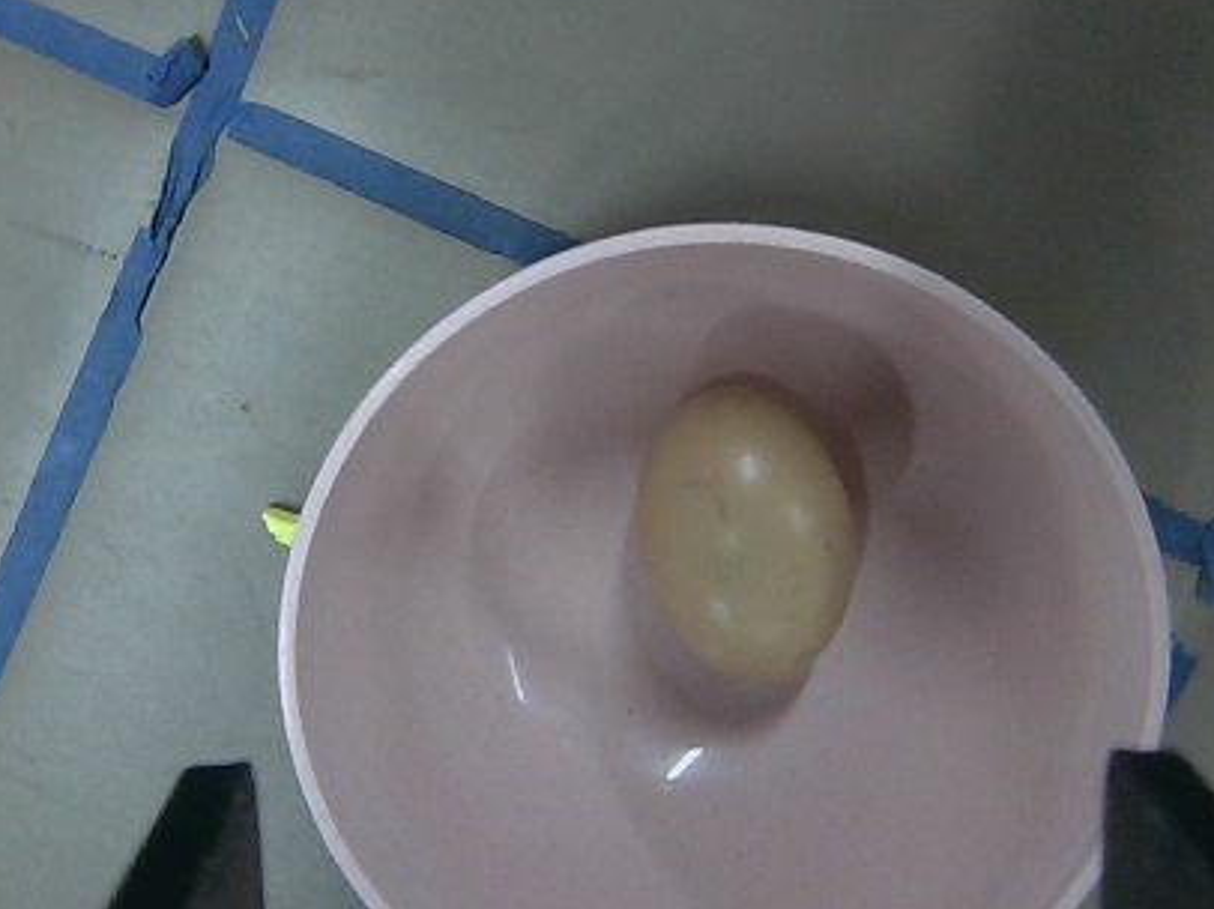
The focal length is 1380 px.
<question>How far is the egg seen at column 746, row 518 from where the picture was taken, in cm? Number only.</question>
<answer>25.9</answer>
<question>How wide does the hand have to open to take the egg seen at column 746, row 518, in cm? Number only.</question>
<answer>4.1</answer>
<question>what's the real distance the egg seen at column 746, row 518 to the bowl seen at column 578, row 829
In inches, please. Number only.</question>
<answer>3.1</answer>
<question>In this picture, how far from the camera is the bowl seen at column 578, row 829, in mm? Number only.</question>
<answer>282</answer>
